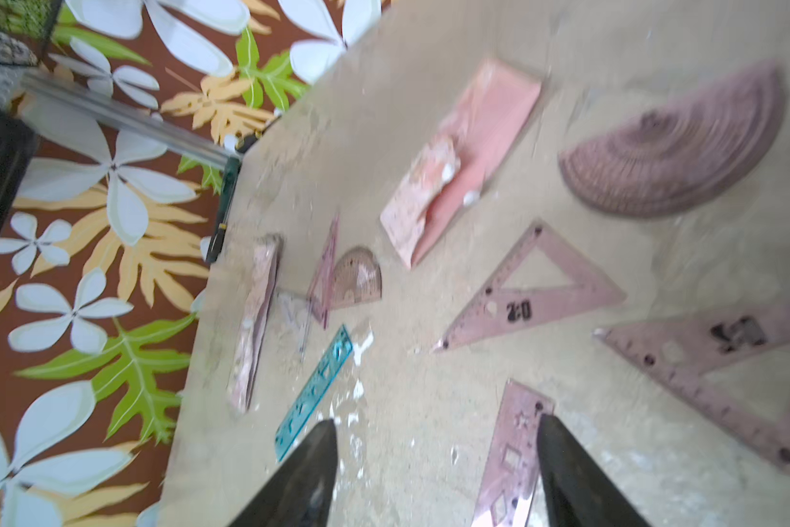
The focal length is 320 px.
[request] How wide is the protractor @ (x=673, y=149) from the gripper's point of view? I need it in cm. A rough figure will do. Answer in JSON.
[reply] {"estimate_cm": 5}
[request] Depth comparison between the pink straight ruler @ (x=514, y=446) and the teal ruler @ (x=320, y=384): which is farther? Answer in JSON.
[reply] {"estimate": "teal ruler"}
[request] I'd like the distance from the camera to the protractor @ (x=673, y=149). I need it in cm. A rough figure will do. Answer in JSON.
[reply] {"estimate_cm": 17}
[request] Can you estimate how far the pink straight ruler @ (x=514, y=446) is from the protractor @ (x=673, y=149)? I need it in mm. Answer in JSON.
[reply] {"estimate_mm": 171}
